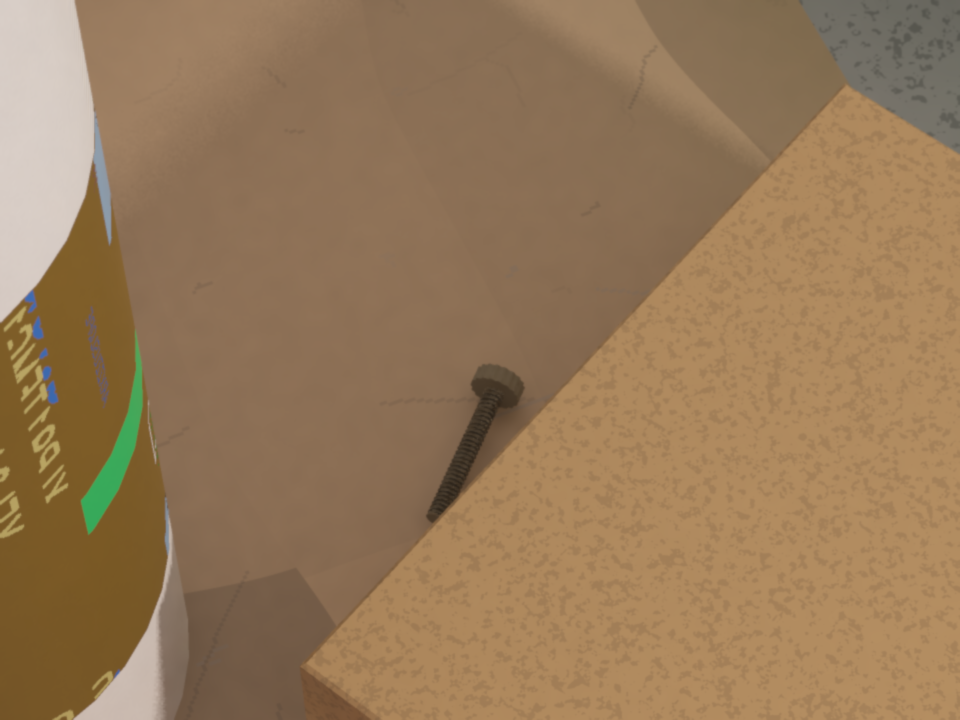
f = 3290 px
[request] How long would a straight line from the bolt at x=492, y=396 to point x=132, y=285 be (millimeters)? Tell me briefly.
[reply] Approximately 75 mm.
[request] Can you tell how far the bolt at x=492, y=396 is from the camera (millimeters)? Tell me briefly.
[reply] 609 mm from the camera.
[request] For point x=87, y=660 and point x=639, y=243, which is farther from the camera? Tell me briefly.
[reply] Point x=639, y=243.
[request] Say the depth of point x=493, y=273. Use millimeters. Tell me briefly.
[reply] 631 mm from the camera.
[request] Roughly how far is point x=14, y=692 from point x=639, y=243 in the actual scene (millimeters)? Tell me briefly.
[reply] About 173 mm, straight-line.
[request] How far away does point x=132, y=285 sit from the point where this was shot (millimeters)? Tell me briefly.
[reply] It's 631 mm away.
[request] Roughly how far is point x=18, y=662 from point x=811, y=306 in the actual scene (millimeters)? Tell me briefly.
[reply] I'd say 150 mm.
